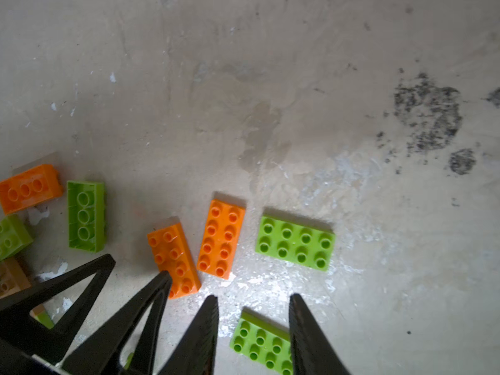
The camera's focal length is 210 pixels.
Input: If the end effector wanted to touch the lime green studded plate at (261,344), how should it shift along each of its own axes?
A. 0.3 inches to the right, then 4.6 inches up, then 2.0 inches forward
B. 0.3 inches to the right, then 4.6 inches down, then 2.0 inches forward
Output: B
